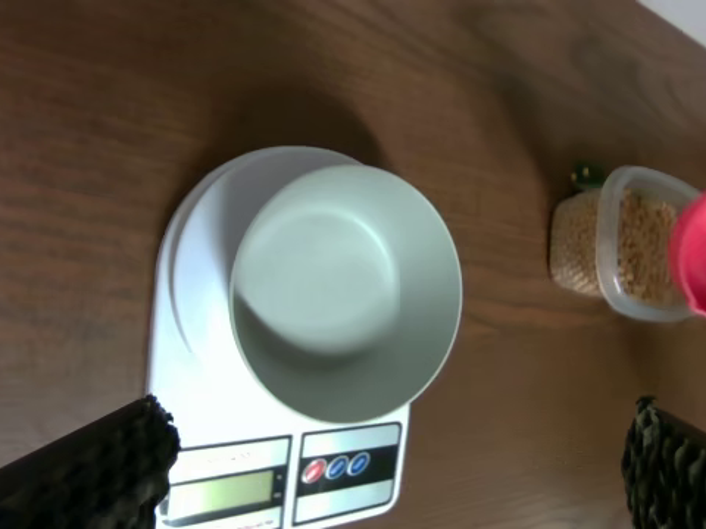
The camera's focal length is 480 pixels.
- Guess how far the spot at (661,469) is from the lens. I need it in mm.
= 81
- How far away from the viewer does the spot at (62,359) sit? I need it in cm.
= 23.9
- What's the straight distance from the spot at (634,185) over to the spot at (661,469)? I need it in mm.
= 352
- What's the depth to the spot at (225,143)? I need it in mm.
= 276
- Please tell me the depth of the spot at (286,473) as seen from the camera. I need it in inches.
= 10.6
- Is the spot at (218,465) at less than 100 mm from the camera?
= nope
